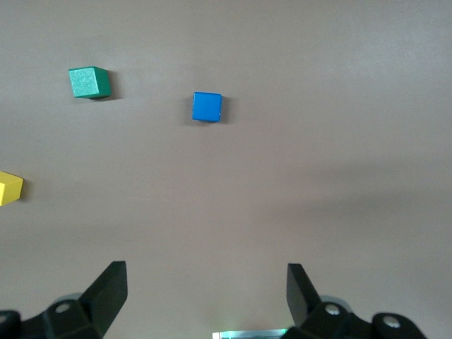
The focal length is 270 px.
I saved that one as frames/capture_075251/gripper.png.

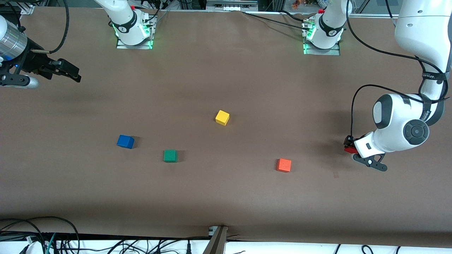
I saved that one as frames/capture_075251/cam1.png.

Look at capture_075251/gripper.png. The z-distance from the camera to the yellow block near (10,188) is 0.544 m.
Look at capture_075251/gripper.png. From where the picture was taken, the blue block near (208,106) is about 0.487 m away.
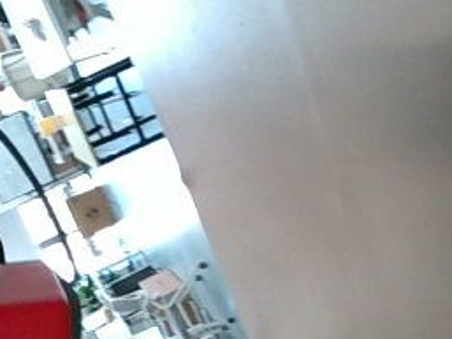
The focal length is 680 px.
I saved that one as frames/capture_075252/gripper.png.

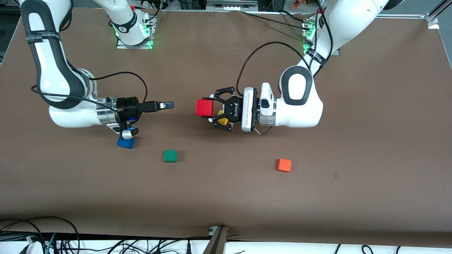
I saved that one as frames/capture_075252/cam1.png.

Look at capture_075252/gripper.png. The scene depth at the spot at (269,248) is 1.149 m.
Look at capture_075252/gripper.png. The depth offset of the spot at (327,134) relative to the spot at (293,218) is -0.219 m.
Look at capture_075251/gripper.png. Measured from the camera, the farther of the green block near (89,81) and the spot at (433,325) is the spot at (433,325).
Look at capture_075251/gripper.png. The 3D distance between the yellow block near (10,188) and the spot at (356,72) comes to 0.721 m.
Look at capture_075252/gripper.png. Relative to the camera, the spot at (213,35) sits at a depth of 0.972 m.
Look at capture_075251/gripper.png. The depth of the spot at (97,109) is 0.545 m.
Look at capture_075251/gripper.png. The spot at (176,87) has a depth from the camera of 0.533 m.
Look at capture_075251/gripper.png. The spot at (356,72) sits 0.522 m from the camera.
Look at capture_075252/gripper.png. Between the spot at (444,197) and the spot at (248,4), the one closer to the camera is the spot at (444,197).
